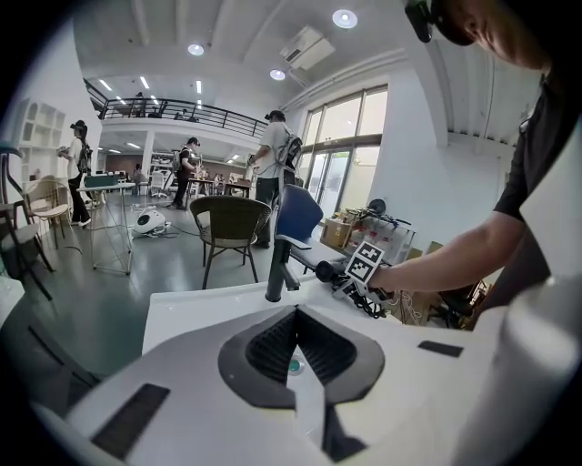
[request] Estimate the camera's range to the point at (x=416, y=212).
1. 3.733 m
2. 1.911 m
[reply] 2
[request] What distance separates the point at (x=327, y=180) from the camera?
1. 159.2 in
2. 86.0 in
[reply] 1
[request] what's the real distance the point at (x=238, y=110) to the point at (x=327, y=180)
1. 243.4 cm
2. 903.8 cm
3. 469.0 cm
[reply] 3
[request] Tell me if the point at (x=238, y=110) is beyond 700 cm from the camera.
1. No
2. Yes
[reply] 1
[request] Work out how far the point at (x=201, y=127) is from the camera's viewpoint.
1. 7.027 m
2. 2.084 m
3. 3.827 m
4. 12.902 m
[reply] 3
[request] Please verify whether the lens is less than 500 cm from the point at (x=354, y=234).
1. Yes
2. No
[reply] 1
